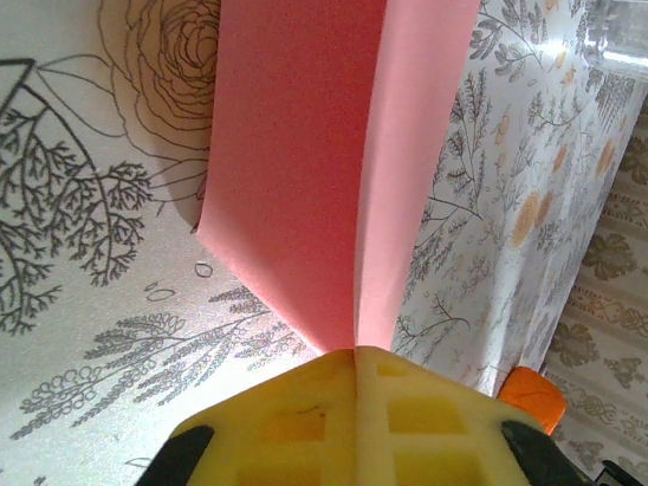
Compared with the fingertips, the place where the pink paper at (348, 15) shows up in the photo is higher.
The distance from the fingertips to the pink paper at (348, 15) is 6.7 cm.
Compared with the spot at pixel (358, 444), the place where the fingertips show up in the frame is higher.
